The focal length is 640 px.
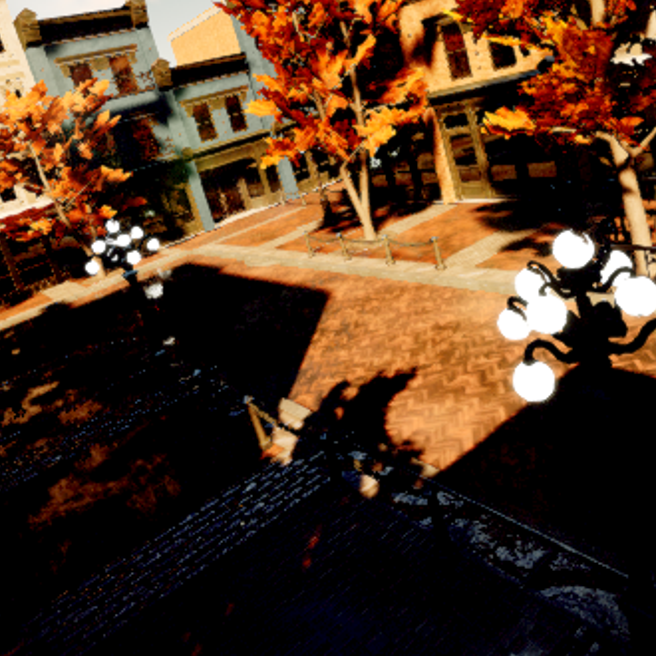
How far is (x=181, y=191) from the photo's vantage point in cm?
3052

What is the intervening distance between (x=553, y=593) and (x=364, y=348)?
7164 millimetres

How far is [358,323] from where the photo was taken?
47.7 feet

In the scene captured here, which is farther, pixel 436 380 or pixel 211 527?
pixel 436 380

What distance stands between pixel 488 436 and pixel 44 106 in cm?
2530

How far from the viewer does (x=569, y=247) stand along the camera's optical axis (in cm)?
396

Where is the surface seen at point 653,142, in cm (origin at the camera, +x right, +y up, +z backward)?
(866, 496, -1621)

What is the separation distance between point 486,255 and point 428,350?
4858 mm

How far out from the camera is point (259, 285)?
65.0ft

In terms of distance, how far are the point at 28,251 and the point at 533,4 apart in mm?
24096

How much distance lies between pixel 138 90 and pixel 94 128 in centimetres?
277

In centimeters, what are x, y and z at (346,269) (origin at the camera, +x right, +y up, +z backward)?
(54, 176, -1827)

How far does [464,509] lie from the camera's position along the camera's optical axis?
7770 mm

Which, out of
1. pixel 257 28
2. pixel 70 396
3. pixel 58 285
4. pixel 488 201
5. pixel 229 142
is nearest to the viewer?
pixel 70 396

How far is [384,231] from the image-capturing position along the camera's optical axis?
833 inches

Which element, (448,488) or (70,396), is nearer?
(448,488)

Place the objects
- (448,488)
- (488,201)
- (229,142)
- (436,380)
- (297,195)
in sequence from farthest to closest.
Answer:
(297,195)
(229,142)
(488,201)
(436,380)
(448,488)

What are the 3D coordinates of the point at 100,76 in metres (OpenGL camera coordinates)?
(-10.33, 11.40, -27.48)

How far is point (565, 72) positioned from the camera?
33.4ft

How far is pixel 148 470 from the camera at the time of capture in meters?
10.8

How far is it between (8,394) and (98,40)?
18.2 meters

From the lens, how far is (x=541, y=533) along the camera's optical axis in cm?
707

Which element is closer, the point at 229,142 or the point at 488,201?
the point at 488,201
